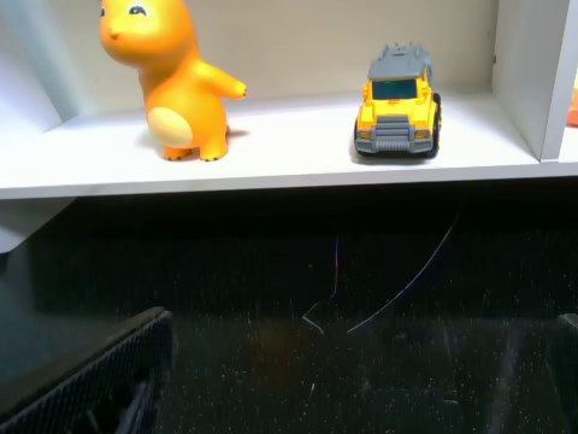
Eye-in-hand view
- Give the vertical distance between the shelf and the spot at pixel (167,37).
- 103 millimeters
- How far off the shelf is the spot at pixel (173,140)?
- 24 millimeters
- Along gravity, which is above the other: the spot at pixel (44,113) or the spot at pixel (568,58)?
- the spot at pixel (568,58)
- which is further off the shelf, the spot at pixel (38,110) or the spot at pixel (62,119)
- the spot at pixel (38,110)
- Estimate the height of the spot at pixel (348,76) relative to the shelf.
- 18 millimeters
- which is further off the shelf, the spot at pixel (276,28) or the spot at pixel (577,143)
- the spot at pixel (276,28)
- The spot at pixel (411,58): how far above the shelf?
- 67 millimeters
